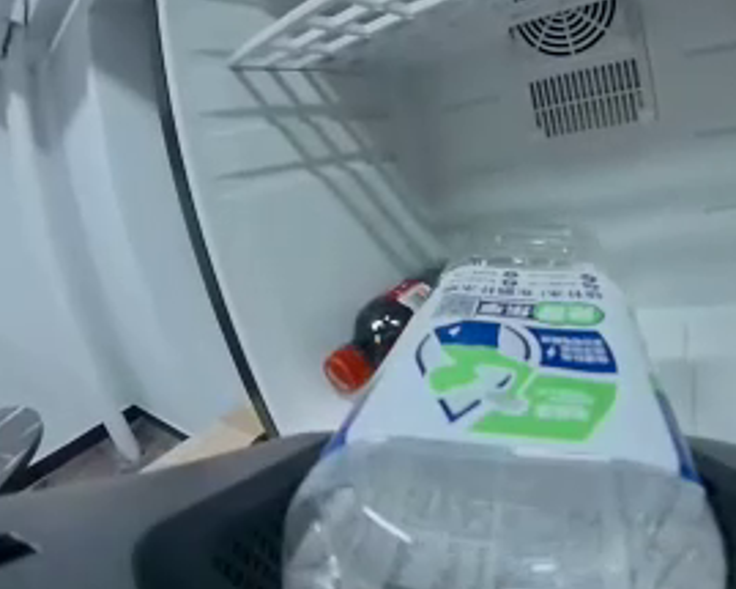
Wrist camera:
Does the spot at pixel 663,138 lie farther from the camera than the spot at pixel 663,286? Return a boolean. false
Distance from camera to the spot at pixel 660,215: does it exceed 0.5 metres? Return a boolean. false
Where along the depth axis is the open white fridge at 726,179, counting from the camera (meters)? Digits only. 0.206
